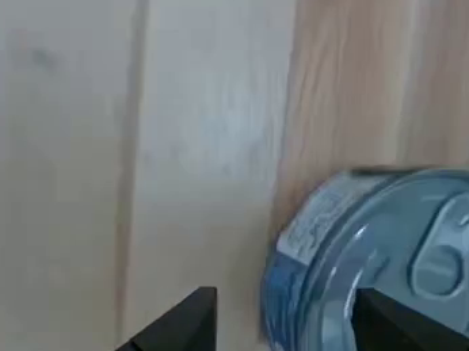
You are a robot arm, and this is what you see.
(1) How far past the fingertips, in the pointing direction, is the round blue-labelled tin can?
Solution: 0.020 metres
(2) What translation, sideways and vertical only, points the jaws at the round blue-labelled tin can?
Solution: Right: 0.039 metres and up: 0.011 metres
